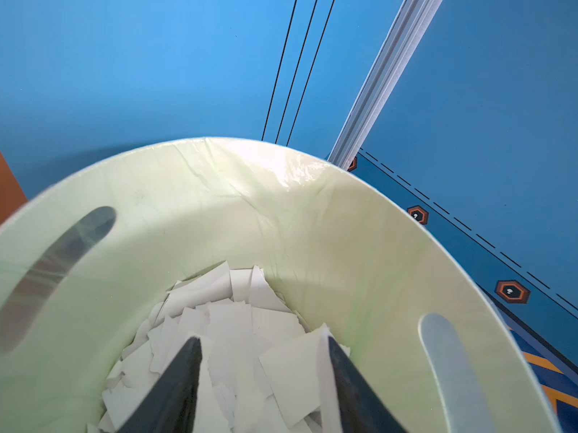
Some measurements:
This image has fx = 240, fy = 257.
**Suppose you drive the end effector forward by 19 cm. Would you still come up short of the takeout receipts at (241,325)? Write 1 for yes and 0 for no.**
0

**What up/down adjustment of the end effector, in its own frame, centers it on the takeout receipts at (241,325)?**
16.5 cm down.

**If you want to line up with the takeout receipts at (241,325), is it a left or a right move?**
Left.

